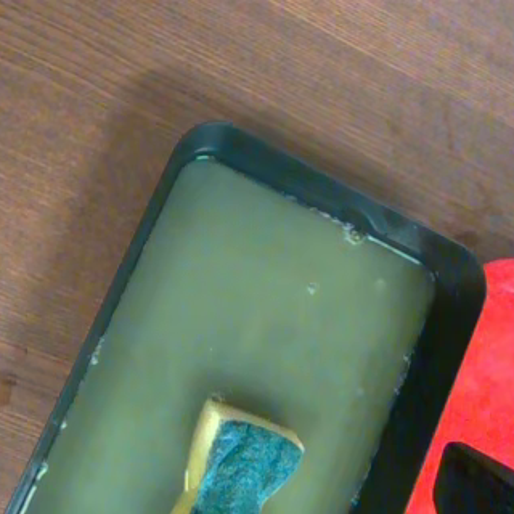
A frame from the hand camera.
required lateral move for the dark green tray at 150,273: Left
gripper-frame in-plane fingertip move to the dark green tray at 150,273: 1.9 cm to the left, then 5.0 cm down
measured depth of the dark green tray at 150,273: 29.6 cm
